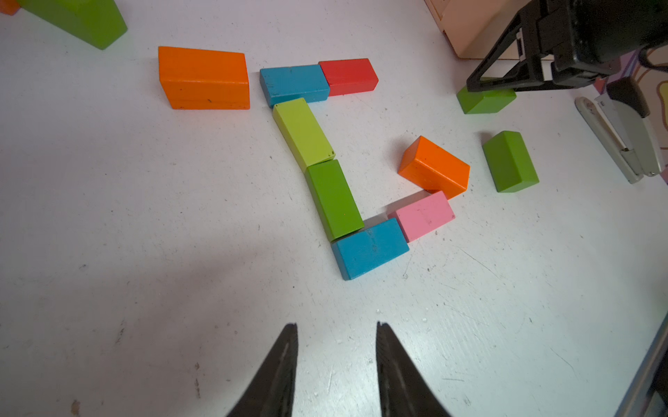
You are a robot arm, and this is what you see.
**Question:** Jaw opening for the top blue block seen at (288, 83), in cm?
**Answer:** 3 centimetres.

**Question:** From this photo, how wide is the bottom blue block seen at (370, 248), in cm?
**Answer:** 3 centimetres.

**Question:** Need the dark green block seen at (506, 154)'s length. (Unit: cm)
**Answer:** 6 centimetres.

